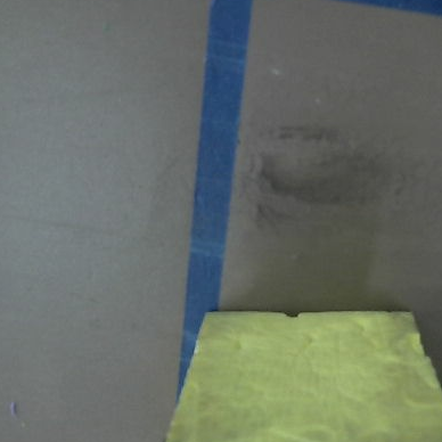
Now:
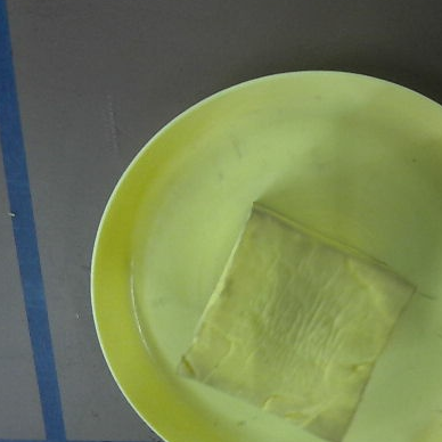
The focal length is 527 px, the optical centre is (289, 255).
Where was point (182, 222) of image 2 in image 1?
out of view
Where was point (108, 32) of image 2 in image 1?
out of view
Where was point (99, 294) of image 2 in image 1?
out of view
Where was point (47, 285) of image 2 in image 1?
out of view
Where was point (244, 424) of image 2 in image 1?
out of view
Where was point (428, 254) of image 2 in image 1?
out of view
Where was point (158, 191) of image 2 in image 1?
out of view
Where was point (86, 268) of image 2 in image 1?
out of view
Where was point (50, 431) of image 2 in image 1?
out of view
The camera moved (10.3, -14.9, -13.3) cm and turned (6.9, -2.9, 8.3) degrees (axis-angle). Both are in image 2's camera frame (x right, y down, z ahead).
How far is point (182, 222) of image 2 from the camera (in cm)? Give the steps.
Match in image 1: out of view, so can't triangulate
Depth ≈ 23.0 cm
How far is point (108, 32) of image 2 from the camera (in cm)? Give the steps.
Match in image 1: out of view, so can't triangulate
Depth ≈ 21.2 cm
